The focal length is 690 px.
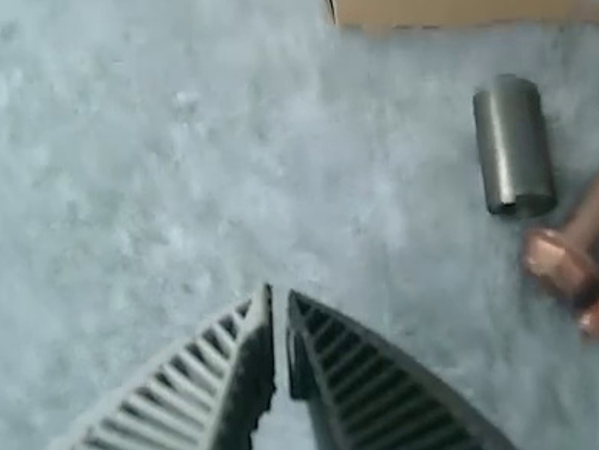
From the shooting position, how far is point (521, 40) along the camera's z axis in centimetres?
19.5

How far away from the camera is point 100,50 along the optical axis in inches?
8.49

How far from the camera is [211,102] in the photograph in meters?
0.20

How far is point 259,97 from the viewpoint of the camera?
0.20m

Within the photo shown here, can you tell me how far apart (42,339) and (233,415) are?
111mm

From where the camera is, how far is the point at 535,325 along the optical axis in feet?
0.54

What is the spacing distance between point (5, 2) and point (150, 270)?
11.0 centimetres

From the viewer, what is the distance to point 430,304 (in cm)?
17.1

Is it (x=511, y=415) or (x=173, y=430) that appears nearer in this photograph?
(x=173, y=430)

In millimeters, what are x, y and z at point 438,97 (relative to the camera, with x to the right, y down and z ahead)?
(39, -36, 191)

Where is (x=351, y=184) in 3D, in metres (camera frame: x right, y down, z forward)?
(0.014, -0.011, 0.187)

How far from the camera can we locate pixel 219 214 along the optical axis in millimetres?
191

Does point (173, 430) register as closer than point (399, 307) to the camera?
Yes

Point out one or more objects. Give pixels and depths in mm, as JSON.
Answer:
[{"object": "dark sleeve", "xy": [513, 145], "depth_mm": 170}]

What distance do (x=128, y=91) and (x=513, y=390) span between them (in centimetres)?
13.6

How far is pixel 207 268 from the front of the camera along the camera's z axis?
187 millimetres

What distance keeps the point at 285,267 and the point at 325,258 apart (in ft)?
0.04
